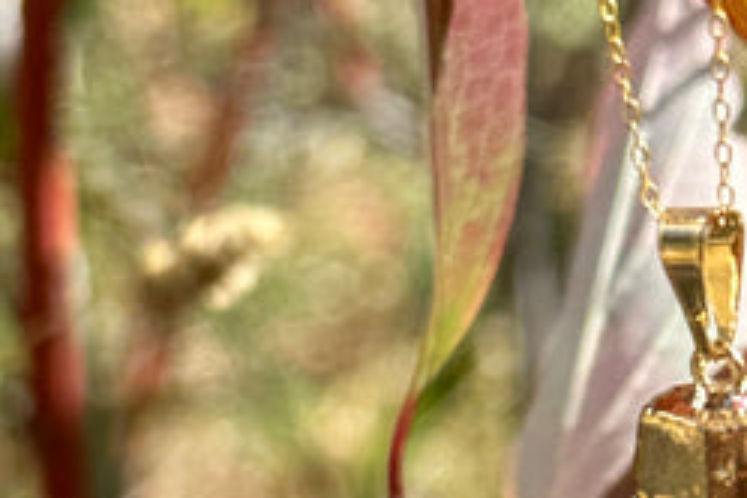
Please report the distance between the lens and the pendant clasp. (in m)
0.151m.
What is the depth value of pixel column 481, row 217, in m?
0.159m.
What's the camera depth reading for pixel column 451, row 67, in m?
0.157m.
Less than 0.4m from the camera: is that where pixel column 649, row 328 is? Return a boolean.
True
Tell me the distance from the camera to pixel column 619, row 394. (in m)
0.205m.
